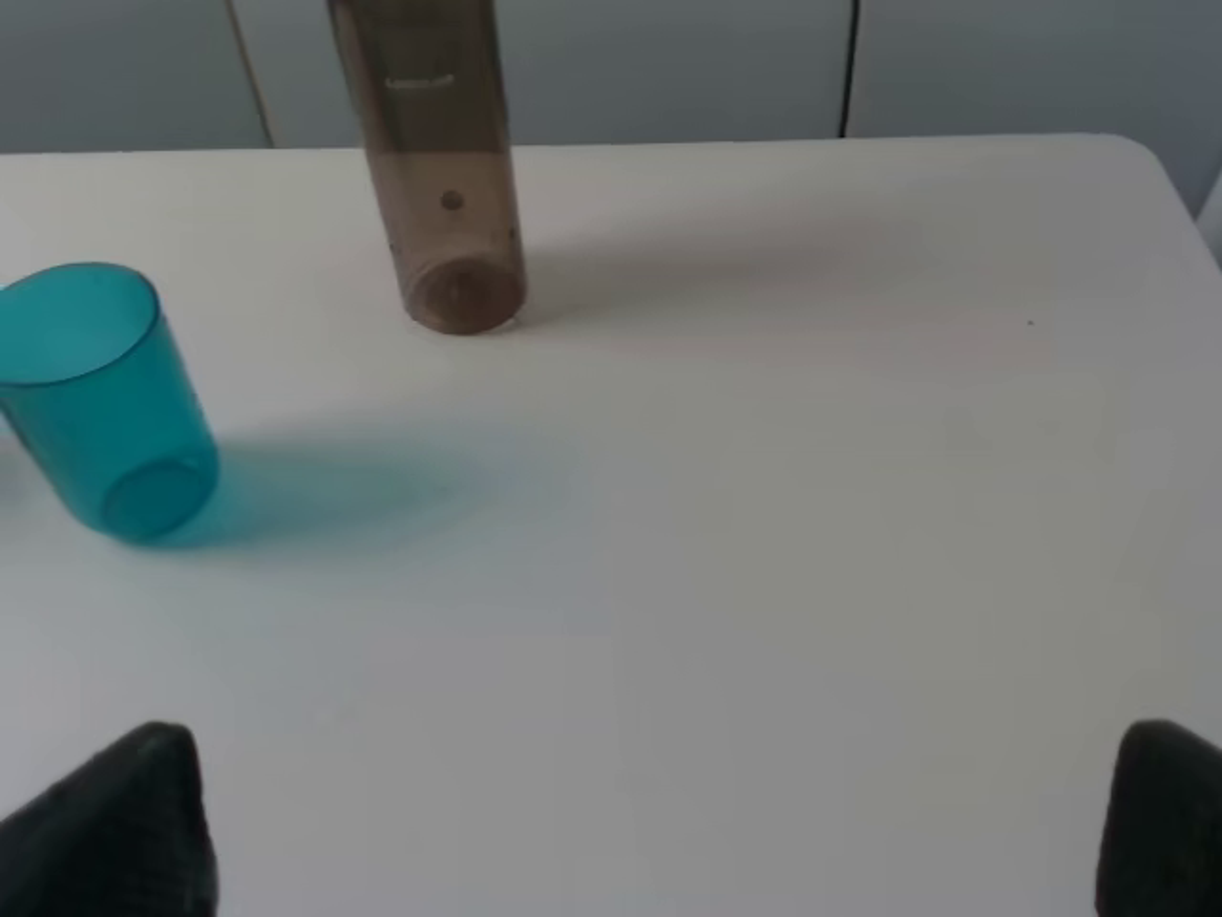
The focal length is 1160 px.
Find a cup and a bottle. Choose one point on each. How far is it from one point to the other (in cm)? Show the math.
Cup: at (100, 402), depth ≈ 42.0 cm
Bottle: at (422, 62), depth ≈ 46.4 cm
Difference across the image ≈ 17.4 cm
Depth difference = 46.4 - 42.0 = 4.4 cm
Total distance = sqrt(difference across the image^2 + depth difference^2) = sqrt(17.4^2 + 4.4^2) = 17.9 cm
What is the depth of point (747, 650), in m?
0.433
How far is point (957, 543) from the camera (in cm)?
46.6
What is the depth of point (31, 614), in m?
0.449
